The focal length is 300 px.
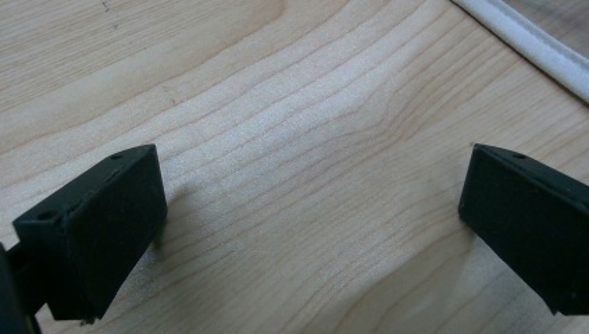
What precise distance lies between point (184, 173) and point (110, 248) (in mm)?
39

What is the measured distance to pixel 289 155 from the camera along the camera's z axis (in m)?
0.103

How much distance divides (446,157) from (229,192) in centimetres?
7.4

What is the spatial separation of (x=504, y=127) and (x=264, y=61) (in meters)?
0.092

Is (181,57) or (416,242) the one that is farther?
(181,57)

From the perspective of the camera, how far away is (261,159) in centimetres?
10.2

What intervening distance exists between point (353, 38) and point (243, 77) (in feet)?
0.156

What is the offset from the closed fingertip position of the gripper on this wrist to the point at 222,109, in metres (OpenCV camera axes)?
(-0.031, -0.016, 0.001)

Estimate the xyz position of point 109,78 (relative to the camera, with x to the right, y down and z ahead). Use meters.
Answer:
(-0.070, -0.033, 0.113)

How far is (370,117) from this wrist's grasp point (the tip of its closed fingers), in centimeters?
2.6

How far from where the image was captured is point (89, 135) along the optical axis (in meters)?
0.104

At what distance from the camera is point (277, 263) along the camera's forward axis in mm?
90

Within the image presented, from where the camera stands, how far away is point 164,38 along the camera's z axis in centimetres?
12.0

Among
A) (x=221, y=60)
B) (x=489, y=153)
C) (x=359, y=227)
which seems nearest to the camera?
(x=489, y=153)

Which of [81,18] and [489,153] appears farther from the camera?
[81,18]

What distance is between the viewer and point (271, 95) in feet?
0.365

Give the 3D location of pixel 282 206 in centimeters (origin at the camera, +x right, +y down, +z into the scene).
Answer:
(-0.4, 1.2, 9.6)

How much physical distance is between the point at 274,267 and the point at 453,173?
0.220 feet

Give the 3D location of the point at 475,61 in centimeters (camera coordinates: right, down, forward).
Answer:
(7.2, -4.2, 11.9)

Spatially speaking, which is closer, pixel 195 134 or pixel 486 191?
pixel 486 191

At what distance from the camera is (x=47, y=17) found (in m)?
0.123

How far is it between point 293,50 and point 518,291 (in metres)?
0.110

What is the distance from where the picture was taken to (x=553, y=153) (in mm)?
105

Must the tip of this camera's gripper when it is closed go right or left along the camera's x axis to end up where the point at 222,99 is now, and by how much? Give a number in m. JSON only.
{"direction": "left", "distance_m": 0.031}

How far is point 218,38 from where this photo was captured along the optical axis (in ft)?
0.396

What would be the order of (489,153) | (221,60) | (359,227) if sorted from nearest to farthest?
(489,153) < (359,227) < (221,60)

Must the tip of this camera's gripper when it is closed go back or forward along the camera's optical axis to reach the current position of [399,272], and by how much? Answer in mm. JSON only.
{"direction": "back", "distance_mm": 18}
